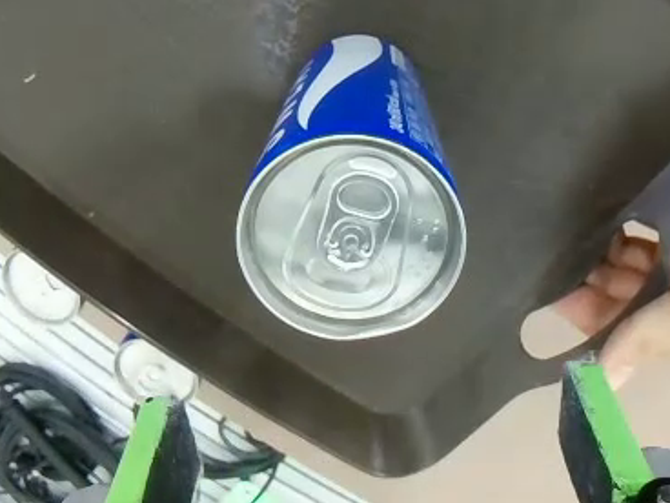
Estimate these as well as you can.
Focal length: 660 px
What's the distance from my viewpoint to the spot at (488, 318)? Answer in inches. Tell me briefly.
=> Seen from the camera, the spot at (488, 318) lies at a depth of 13.6 in.
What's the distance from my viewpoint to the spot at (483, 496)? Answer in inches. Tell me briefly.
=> Seen from the camera, the spot at (483, 496) lies at a depth of 23.1 in.
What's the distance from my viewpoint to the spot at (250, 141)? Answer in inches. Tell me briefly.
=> Seen from the camera, the spot at (250, 141) lies at a depth of 12.2 in.
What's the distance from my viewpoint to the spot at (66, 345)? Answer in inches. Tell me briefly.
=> Seen from the camera, the spot at (66, 345) lies at a depth of 28.4 in.
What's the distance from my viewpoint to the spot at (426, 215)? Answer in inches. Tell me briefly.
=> Seen from the camera, the spot at (426, 215) lies at a depth of 7.7 in.
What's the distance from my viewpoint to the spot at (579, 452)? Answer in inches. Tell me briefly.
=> Seen from the camera, the spot at (579, 452) lies at a depth of 4.6 in.
